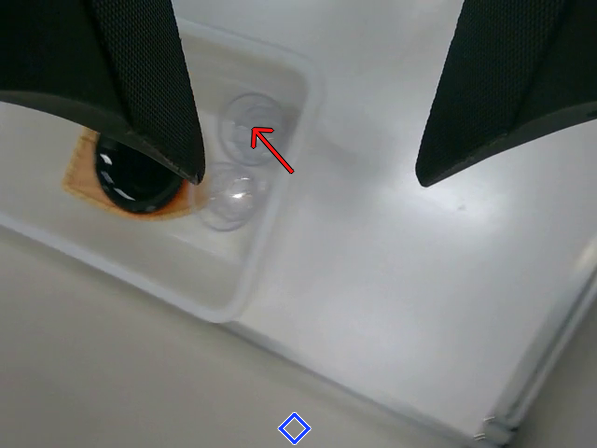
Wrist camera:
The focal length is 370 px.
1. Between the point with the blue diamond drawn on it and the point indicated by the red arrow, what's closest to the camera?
The point with the blue diamond drawn on it, I think.
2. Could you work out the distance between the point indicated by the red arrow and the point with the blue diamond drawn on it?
The distance is about 37.7 cm.
